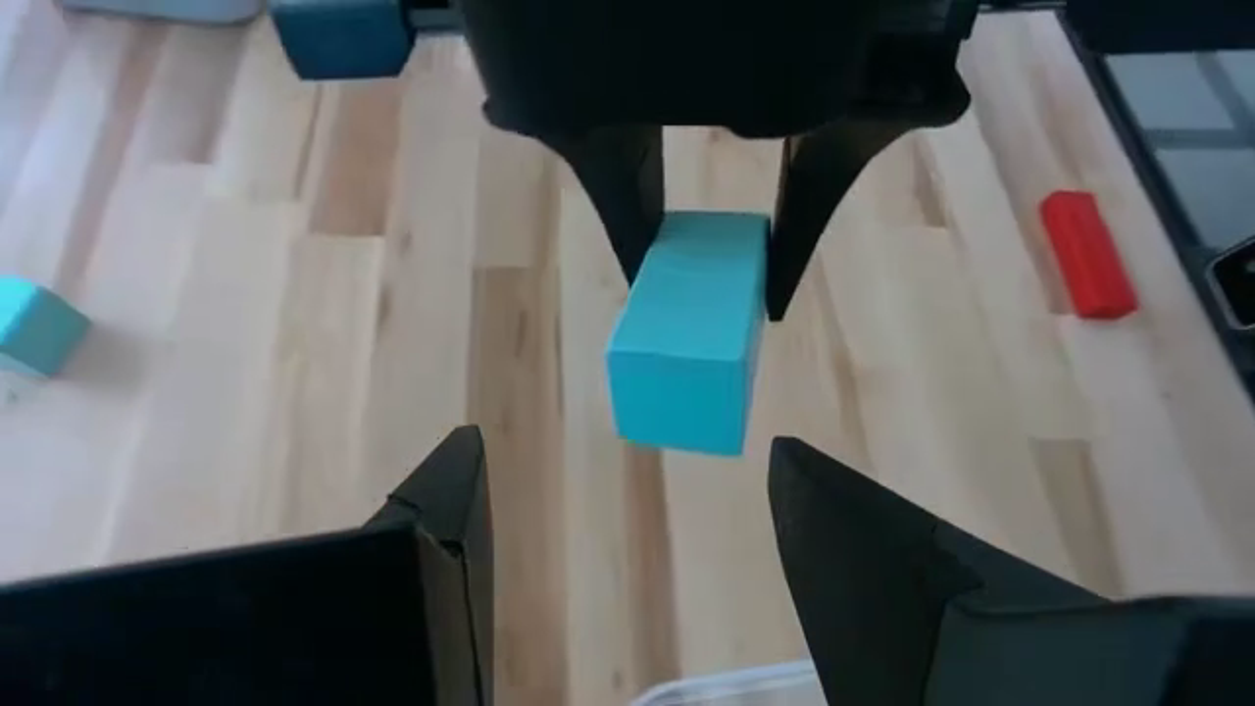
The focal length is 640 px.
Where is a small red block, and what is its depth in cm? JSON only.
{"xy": [1104, 297], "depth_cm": 33.3}
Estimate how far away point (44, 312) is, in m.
0.260
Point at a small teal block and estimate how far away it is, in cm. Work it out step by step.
Pixel: (681, 355)
Opposite edges: (620, 317), (760, 338)
Apparent size = √((760 - 620)² + (338 - 317)²) = 142 px
True size ≈ 3.3 cm
Depth = focal length · true size / apparent size = 640 · 3.3 / 142 = 14.9 cm
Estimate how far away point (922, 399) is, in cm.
31.0
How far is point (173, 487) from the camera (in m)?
0.254
